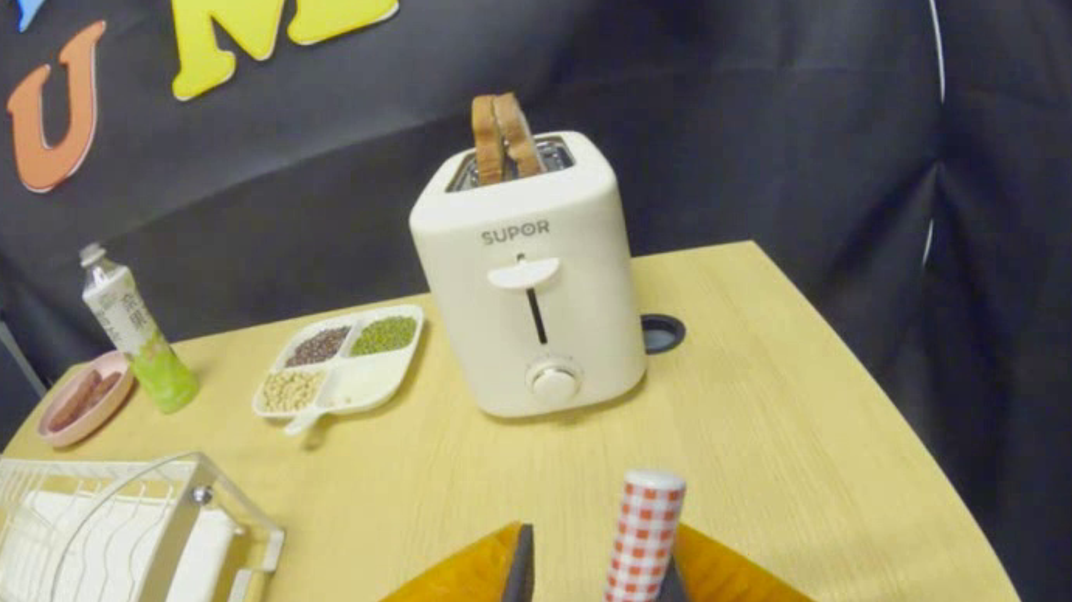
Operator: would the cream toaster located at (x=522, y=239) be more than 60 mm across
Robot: Yes.
